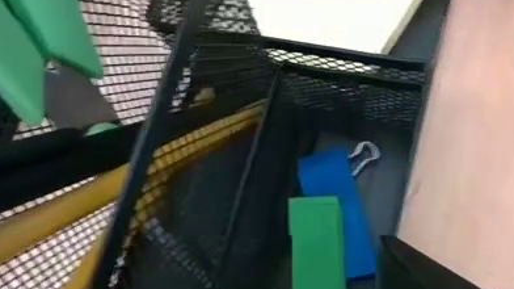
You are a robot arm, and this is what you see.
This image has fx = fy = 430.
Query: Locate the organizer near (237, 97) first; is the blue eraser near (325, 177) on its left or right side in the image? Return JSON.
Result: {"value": "right"}
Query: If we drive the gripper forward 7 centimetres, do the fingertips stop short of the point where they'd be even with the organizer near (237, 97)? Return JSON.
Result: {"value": false}
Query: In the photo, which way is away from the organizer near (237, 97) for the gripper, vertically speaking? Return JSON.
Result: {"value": "down"}
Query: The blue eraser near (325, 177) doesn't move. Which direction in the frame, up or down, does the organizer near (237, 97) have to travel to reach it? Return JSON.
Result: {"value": "down"}
